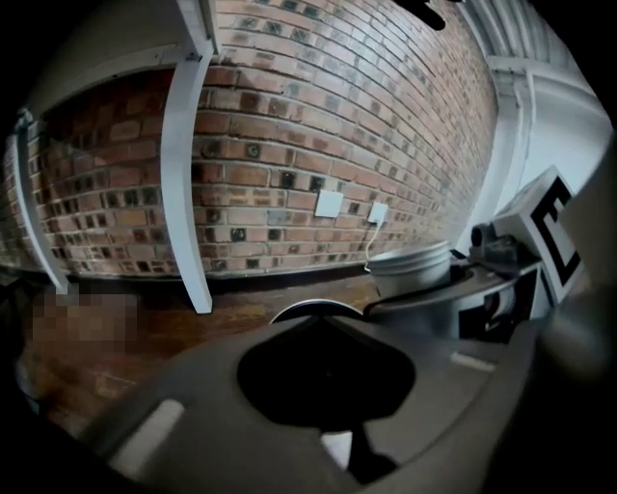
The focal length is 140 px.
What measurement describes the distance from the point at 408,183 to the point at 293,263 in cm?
61.4

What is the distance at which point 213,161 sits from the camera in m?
0.279

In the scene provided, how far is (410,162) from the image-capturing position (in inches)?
19.61

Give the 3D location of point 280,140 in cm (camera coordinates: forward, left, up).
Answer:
(31.3, 7.9, 26.3)

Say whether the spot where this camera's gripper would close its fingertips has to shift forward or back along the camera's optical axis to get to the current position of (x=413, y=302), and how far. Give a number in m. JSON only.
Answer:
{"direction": "back", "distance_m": 0.037}

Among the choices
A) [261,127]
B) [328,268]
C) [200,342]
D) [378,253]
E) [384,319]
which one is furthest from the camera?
[378,253]

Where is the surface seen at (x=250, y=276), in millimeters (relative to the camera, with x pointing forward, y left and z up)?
(489, 220, -113)

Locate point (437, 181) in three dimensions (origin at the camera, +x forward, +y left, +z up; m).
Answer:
(0.639, -0.721, 0.363)

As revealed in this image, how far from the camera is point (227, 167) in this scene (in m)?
0.300

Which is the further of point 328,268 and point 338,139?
point 328,268

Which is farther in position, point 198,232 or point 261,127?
point 198,232

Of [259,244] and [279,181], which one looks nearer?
[279,181]

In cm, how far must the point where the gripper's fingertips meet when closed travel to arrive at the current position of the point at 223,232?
38.5

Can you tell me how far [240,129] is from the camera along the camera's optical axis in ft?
0.870

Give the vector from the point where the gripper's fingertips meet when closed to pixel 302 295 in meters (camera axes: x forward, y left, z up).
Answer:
(0.457, 0.046, -0.153)

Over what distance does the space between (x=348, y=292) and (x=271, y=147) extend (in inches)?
24.71

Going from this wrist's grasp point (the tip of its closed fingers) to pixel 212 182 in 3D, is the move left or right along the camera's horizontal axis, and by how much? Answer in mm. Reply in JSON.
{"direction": "left", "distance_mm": 255}

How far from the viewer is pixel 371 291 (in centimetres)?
67.8

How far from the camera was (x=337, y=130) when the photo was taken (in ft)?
1.139

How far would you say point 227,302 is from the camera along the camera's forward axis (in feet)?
1.470

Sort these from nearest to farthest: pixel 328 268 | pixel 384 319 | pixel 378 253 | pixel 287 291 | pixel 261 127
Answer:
1. pixel 384 319
2. pixel 261 127
3. pixel 287 291
4. pixel 328 268
5. pixel 378 253

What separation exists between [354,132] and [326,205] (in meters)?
0.244

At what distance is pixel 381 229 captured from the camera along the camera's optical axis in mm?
638

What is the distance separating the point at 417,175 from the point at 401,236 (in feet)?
1.132

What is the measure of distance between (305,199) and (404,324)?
16.04 inches

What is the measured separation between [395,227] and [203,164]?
0.804 metres

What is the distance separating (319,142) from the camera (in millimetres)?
349
